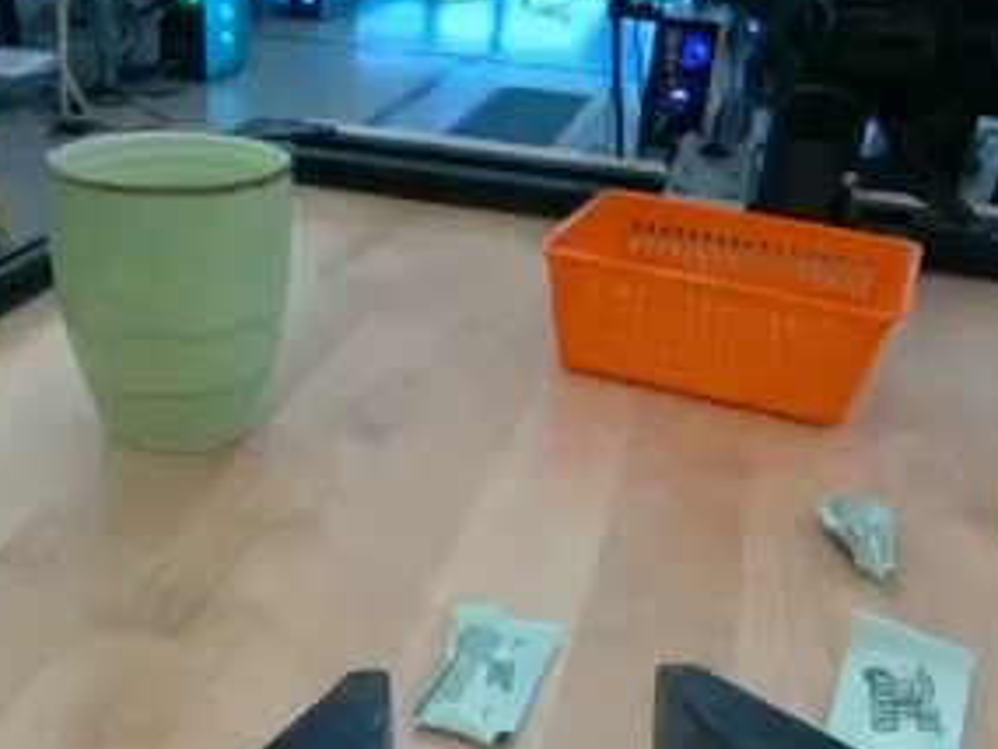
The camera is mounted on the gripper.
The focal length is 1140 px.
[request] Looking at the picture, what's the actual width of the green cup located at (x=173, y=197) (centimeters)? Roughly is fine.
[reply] Approximately 8 centimeters
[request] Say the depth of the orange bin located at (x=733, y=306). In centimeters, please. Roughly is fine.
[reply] Approximately 45 centimeters
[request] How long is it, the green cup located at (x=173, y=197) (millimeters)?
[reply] Approximately 120 millimeters
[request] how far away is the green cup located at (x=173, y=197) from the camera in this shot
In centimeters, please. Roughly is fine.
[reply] Approximately 37 centimeters
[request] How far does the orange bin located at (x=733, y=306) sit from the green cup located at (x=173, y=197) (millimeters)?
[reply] Approximately 225 millimeters
